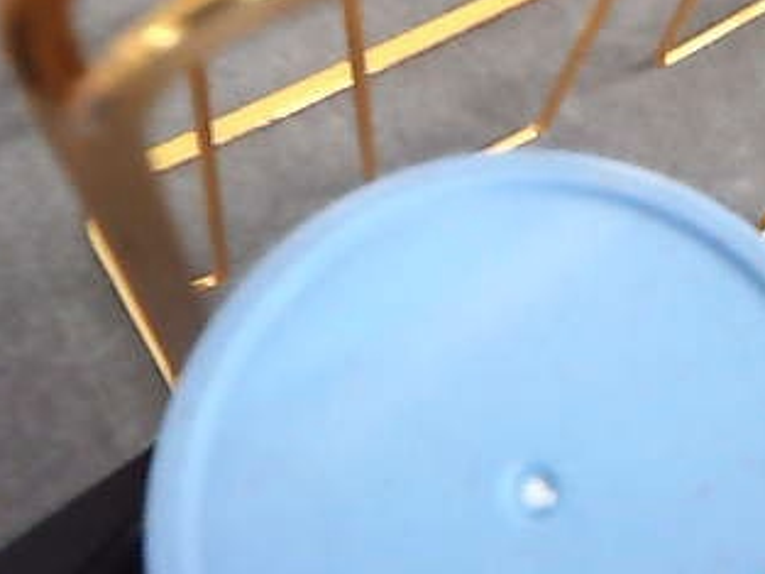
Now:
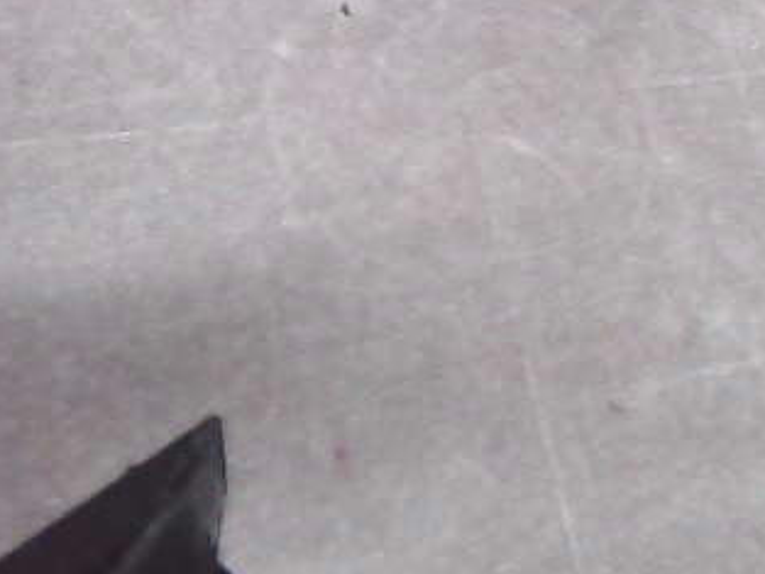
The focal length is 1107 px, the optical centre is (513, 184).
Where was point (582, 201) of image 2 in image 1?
out of view
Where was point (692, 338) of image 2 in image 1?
out of view
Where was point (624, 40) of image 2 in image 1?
out of view
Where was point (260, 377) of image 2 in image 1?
out of view
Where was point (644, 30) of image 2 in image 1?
out of view
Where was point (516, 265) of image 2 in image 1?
out of view
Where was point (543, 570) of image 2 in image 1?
out of view
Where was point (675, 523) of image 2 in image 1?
out of view
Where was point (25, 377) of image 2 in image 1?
out of view
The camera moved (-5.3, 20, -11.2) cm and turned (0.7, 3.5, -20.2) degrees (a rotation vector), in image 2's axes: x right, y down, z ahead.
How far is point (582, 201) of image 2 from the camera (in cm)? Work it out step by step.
In image 1: out of view, so can't triangulate
Depth by eye: about 29.3 cm
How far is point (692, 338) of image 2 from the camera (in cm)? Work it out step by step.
In image 1: out of view, so can't triangulate
Depth by eye: about 29.0 cm
